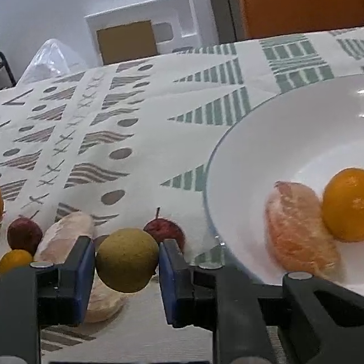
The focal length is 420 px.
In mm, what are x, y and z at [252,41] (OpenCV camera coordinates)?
(86, -165, 475)

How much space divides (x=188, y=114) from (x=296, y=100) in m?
0.11

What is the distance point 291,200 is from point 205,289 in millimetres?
130

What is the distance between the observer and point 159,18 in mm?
1615

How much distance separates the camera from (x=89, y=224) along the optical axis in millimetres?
267

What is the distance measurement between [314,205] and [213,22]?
1548mm

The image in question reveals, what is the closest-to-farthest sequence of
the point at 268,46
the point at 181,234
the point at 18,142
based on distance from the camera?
the point at 181,234
the point at 18,142
the point at 268,46

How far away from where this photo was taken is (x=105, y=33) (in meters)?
1.65

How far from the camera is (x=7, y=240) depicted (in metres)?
0.26

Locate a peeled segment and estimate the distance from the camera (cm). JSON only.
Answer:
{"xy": [300, 234], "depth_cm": 20.1}

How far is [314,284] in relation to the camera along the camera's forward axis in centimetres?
8.9

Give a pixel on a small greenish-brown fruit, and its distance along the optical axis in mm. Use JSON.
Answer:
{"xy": [127, 259], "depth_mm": 125}

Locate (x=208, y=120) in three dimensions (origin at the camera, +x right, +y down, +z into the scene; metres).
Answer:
(0.022, -0.051, 0.347)

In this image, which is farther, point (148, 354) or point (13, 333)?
point (148, 354)

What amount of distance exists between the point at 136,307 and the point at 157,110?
208 millimetres

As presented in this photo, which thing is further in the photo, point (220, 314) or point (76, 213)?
point (76, 213)

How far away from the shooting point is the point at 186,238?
0.25 m

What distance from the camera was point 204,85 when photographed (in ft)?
1.31

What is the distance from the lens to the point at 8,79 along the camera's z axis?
185.6cm
